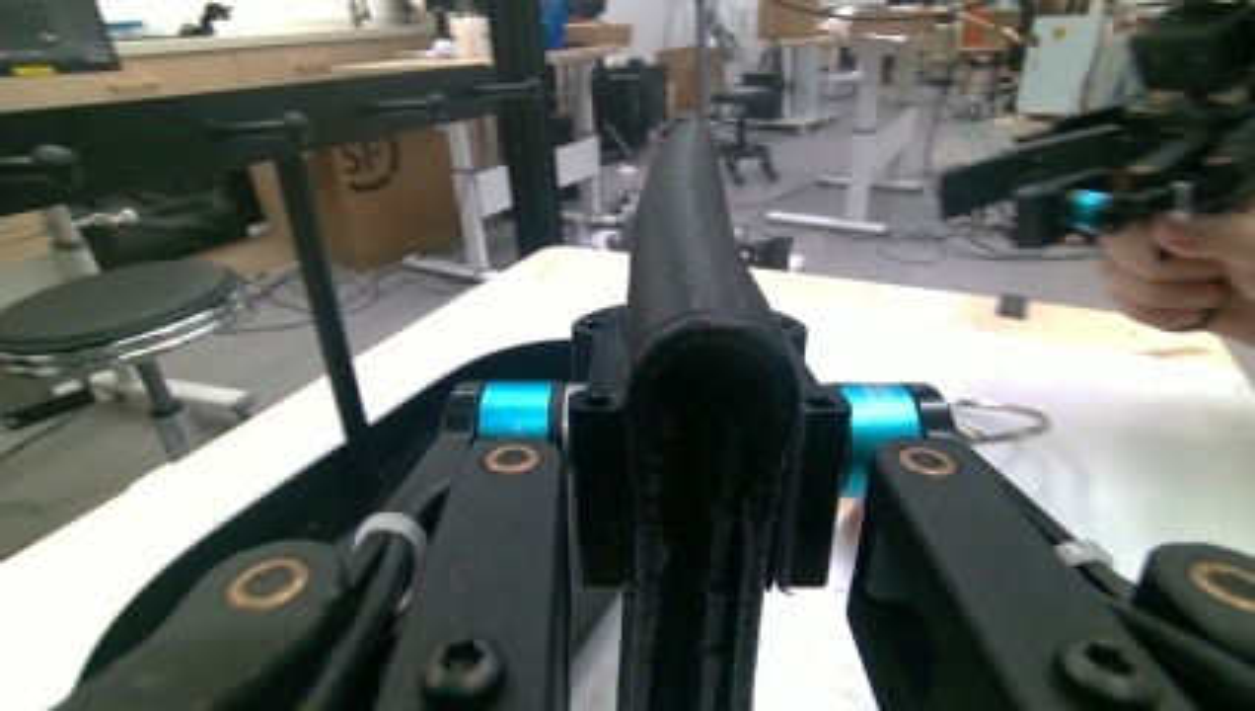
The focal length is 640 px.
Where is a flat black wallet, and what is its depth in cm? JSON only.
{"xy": [697, 339], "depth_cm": 6.9}
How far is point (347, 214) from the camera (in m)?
2.33
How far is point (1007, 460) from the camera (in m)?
0.33
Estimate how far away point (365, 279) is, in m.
2.40
